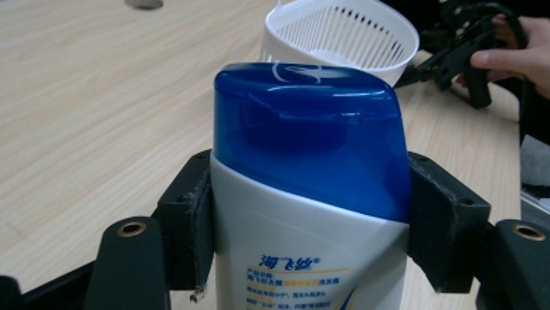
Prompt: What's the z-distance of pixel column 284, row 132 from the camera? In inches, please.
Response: about 2.7 in

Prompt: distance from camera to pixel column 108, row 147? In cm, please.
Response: about 25.4 cm

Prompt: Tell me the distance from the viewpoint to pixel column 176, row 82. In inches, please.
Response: about 12.7 in

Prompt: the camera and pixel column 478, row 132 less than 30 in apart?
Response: yep

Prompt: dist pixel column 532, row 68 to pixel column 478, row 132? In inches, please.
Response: about 3.5 in

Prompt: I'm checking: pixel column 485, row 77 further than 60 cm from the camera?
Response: nope

